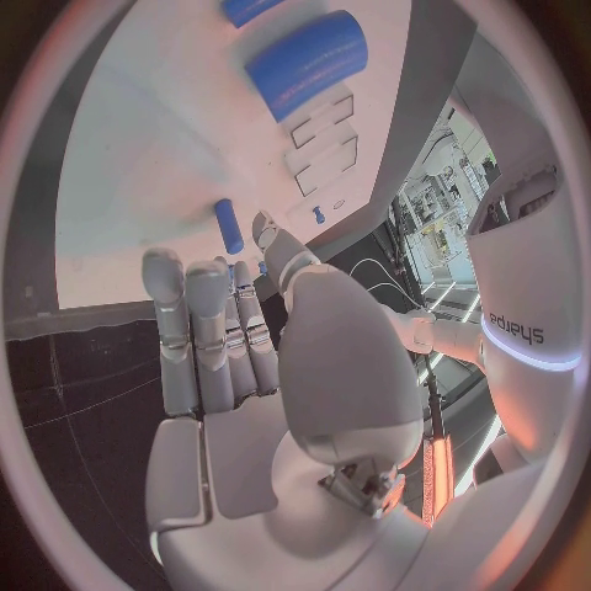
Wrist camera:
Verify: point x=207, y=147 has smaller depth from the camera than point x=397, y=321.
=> Yes
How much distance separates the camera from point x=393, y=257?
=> 68.9 cm
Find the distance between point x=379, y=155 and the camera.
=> 18.7 cm
